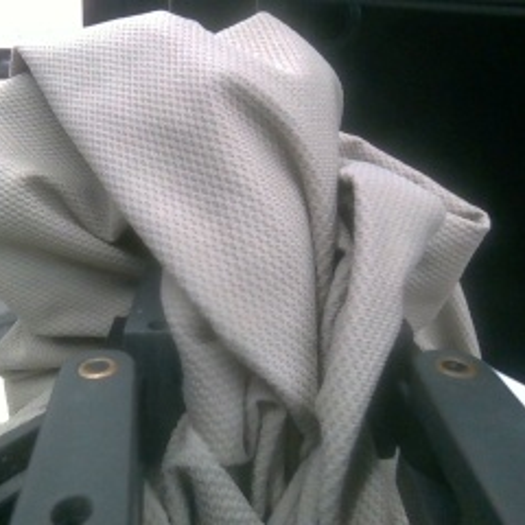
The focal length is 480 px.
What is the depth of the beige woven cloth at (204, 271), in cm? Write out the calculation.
Actual size ≈ 9.1 cm
Edges: (2, 85), (363, 417)
Size in pixels = sqrt((363 - 2)^2 + (417 - 85)^2) = 490 px
Depth = focal length * actual size / size in pixels = 480 * 9.1 / 490 = 8.9 cm
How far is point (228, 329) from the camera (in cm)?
7.7
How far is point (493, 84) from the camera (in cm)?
101.9
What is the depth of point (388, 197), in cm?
8.8
